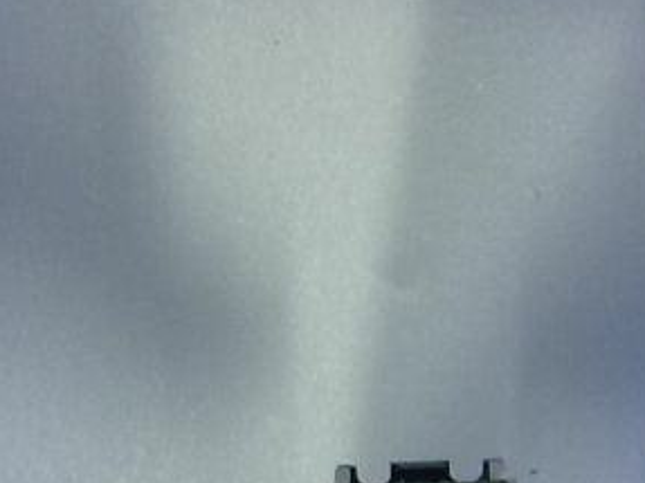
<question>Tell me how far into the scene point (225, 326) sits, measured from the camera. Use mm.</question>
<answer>231</answer>
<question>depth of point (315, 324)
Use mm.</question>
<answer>232</answer>
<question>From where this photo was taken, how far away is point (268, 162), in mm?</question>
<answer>226</answer>
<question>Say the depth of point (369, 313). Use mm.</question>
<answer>232</answer>
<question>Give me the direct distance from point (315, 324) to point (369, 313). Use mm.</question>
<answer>12</answer>
